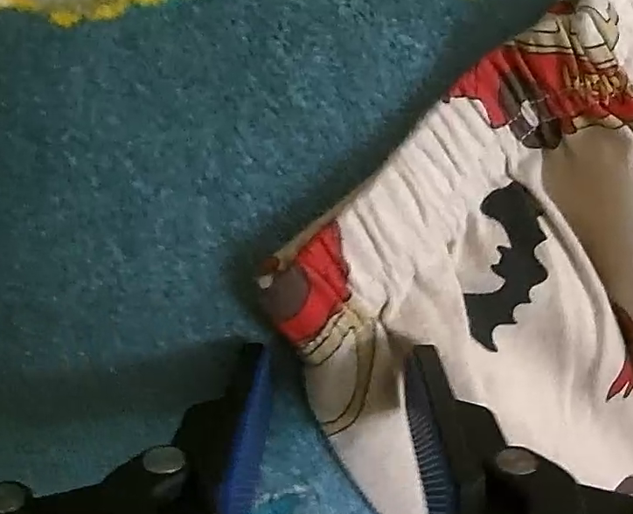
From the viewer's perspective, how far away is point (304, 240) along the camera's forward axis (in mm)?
125

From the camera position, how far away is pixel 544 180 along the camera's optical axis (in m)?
0.142

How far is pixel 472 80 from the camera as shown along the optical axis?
5.22 inches

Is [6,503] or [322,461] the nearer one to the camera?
[6,503]

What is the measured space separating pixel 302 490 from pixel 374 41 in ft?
0.394

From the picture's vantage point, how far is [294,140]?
0.127 m

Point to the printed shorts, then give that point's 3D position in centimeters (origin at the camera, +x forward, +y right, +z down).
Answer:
[595,232], at (14.3, 8.2, -0.6)

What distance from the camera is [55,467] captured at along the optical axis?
4.54 inches

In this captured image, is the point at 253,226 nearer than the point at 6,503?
No

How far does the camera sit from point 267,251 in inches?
5.02

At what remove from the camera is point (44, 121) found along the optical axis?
109 millimetres

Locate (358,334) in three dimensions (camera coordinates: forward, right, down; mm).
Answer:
(128, 10, 19)

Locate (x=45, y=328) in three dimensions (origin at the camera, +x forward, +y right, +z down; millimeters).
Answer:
(113, -63, 17)

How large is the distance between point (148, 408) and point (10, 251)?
0.161ft

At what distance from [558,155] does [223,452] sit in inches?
4.69

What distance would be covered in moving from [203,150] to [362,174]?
40 mm

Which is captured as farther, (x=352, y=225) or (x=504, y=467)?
(x=352, y=225)

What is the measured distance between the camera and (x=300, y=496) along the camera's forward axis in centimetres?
13.4

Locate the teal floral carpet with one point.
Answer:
(45, 163)
